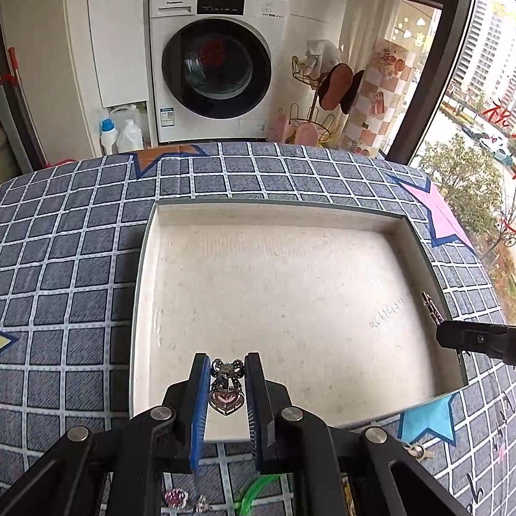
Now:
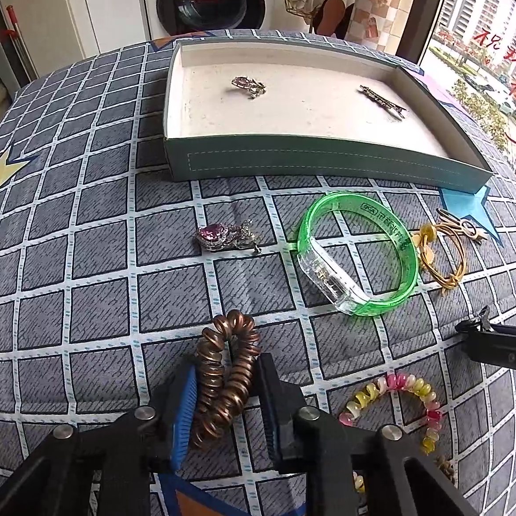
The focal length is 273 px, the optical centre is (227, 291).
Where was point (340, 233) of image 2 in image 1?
[280, 492]
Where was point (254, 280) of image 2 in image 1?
out of view
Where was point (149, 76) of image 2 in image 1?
[124, 235]
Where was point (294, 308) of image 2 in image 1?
out of view
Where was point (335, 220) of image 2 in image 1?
[278, 480]
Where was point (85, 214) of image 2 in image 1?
hidden
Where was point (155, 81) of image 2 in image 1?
[129, 251]
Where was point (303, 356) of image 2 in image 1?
out of view
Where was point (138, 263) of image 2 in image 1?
hidden
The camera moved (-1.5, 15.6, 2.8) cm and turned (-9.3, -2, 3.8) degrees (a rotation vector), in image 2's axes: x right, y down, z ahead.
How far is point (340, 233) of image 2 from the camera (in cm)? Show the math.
Same point in image 1: (280, 492)
Lens distortion: too large to triangulate
Depth ≈ 15.5 cm
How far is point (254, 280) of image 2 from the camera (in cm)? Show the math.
Same point in image 1: out of view, so can't triangulate
Depth ≈ 14.5 cm
